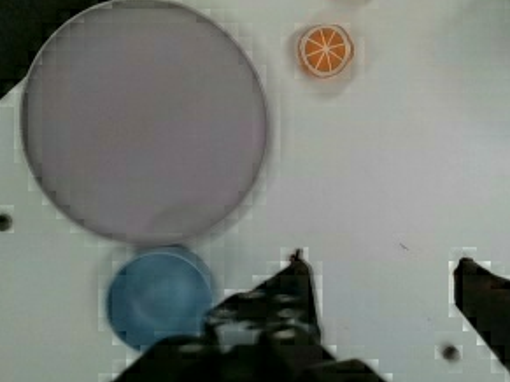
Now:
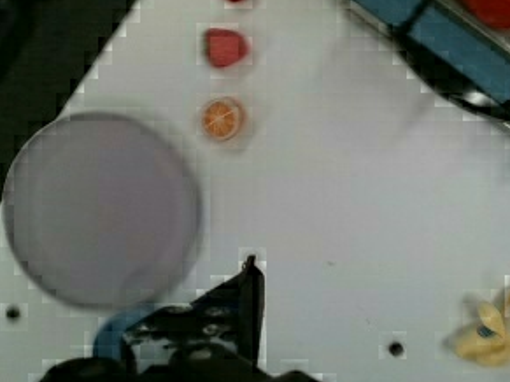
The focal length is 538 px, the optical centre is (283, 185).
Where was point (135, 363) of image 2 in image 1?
on the gripper
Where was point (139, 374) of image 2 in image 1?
on the gripper
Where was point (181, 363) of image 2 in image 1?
on the gripper
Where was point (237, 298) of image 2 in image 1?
on the gripper
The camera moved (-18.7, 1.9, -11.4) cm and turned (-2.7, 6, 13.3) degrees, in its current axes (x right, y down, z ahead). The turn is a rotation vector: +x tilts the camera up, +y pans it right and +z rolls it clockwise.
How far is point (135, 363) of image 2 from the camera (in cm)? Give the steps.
Same point in image 1: it moves with the camera, so can't triangulate
Depth by eye ≈ 10.4 cm
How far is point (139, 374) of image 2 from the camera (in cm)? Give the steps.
Same point in image 1: it moves with the camera, so can't triangulate
Depth by eye ≈ 10.3 cm
